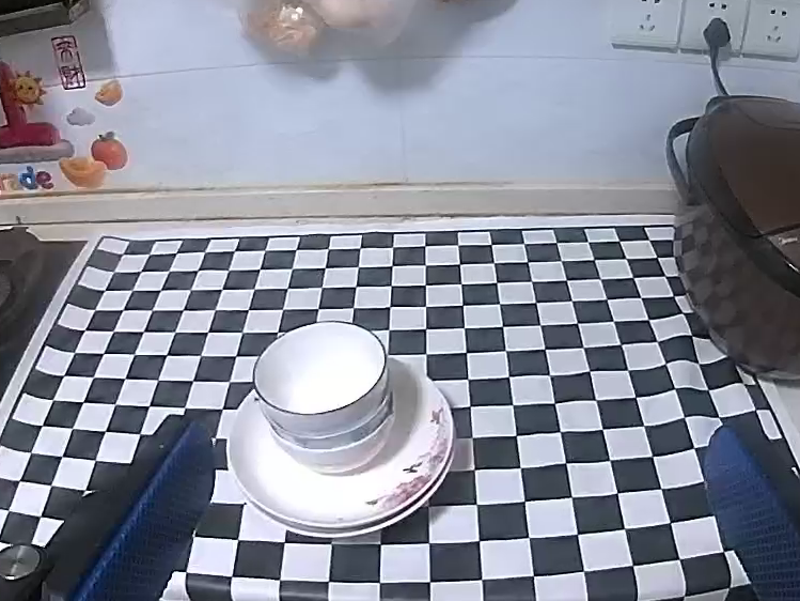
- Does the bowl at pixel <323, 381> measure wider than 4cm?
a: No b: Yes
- b: Yes
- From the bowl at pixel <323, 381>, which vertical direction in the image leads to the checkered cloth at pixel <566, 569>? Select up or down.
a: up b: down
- b: down
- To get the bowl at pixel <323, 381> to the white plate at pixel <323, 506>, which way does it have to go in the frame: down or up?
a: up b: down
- b: down
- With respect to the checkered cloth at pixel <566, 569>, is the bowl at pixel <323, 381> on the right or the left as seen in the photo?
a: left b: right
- a: left
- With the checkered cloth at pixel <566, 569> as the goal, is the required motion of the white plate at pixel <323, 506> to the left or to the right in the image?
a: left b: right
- b: right
